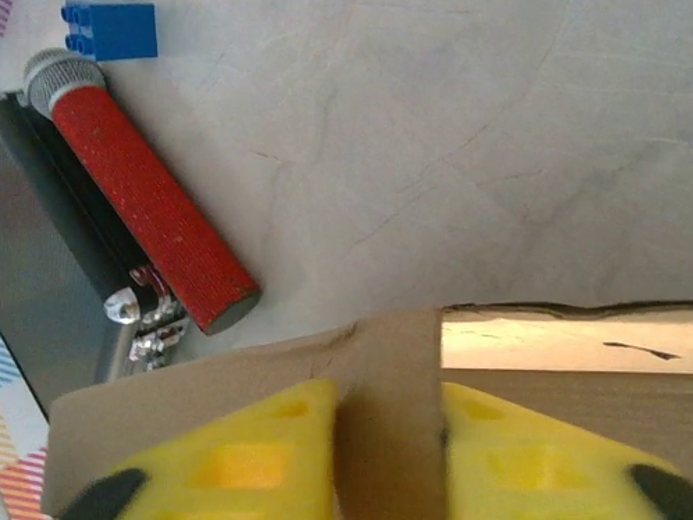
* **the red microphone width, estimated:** 0.040 m
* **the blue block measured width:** 0.032 m
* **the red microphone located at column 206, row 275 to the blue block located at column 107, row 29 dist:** 0.152 m
